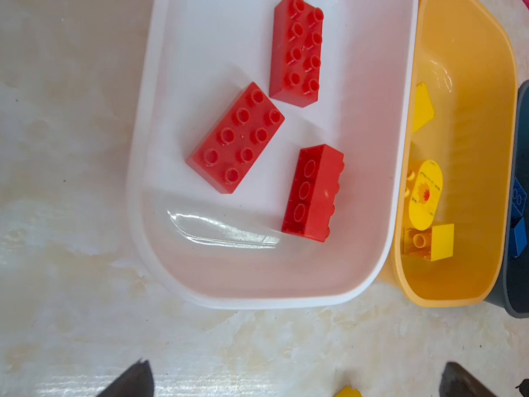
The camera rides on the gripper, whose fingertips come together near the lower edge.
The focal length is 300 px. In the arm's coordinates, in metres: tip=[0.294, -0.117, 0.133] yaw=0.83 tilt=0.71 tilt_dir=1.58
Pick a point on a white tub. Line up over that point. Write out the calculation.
White tub: at (214, 248)
Spot straight below the gripper: (193, 288)
Error right in the picture ≈ 0.013 m
Error up in the picture ≈ 0.024 m
Picture right, in the arm's axes = (cos(yaw), sin(yaw)) = (cos(0.83), sin(0.83)) = (0.675, 0.738)
Picture up, in the arm's axes = (-sin(yaw), cos(yaw)) = (-0.738, 0.675)
Move = error right × picture right + error up × picture up = 0.013 × (0.675, 0.738) + 0.024 × (-0.738, 0.675) = (-0.009, 0.026) m
New position = tip + move = (0.294, -0.117) + (-0.009, 0.026) = (0.285, -0.091) m
Distance to move = √((-0.009)² + 0.026²) = 0.028 m
Lined up to begin with (within 0.02 m)? 0.028 ≥ 0.02, so no
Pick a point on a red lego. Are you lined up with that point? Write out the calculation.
Red lego: at (223, 159)
Spot straight below the gripper: (193, 288)
Error right in the picture ≈ 0.013 m
Error up in the picture ≈ 0.078 m
Picture right, in the arm's axes = (cos(yaw), sin(yaw)) = (cos(0.83), sin(0.83)) = (0.675, 0.738)
Picture up, in the arm's axes = (-sin(yaw), cos(yaw)) = (-0.738, 0.675)
Move = error right × picture right + error up × picture up = 0.013 × (0.675, 0.738) + 0.078 × (-0.738, 0.675) = (-0.049, 0.062) m
New position = tip + move = (0.294, -0.117) + (-0.049, 0.062) = (0.245, -0.055) m
Distance to move = √((-0.049)² + 0.062²) = 0.079 m
Lined up (within 0.02 m)? 0.079 ≥ 0.02, so no
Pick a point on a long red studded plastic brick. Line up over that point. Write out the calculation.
Long red studded plastic brick: at (315, 187)
Spot straight below the gripper: (193, 288)
Error right in the picture ≈ 0.075 m
Error up in the picture ≈ 0.063 m
Picture right, in the arm's axes = (cos(yaw), sin(yaw)) = (cos(0.83), sin(0.83)) = (0.675, 0.738)
Picture up, in the arm's axes = (-sin(yaw), cos(yaw)) = (-0.738, 0.675)
Move = error right × picture right + error up × picture up = 0.075 × (0.675, 0.738) + 0.063 × (-0.738, 0.675) = (0.004, 0.098) m
New position = tip + move = (0.294, -0.117) + (0.004, 0.098) = (0.298, -0.019) m
Distance to move = √(0.004² + 0.098²) = 0.098 m
Lined up to begin with (within 0.02 m)? 0.098 ≥ 0.02, so no
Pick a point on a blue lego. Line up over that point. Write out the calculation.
Blue lego: at (519, 224)
Spot straight below the gripper: (193, 288)
Error right in the picture ≈ 0.399 m
Error up in the picture ≈ 0.027 m
Picture right, in the arm's axes = (cos(yaw), sin(yaw)) = (cos(0.83), sin(0.83)) = (0.675, 0.738)
Picture up, in the arm's axes = (-sin(yaw), cos(yaw)) = (-0.738, 0.675)
Move = error right × picture right + error up × picture up = 0.399 × (0.675, 0.738) + 0.027 × (-0.738, 0.675) = (0.249, 0.313) m
New position = tip + move = (0.294, -0.117) + (0.249, 0.313) = (0.543, 0.196) m
Distance to move = √(0.249² + 0.313²) = 0.400 m
Lined up to begin with (within 0.02 m)? 0.400 ≥ 0.02, so no
